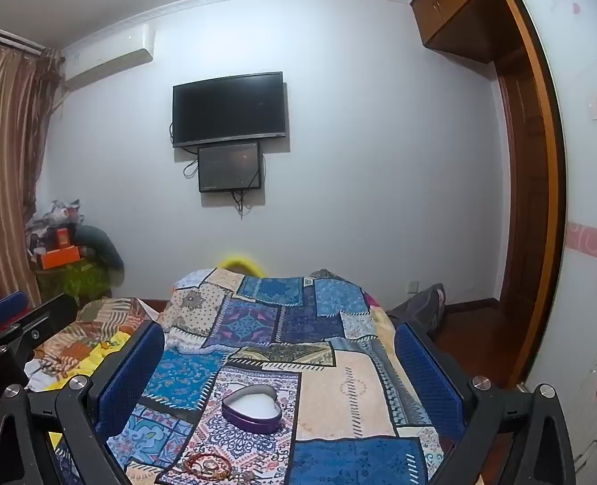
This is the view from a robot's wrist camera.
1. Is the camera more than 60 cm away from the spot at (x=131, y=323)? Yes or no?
Yes.
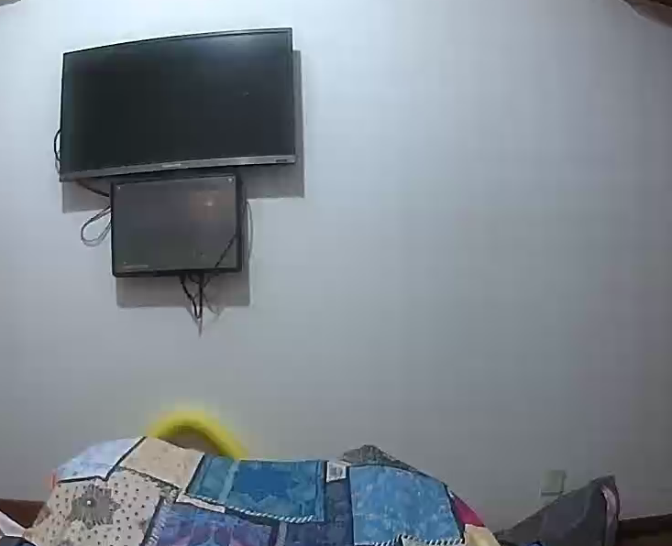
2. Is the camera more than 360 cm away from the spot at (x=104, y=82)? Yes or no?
No.
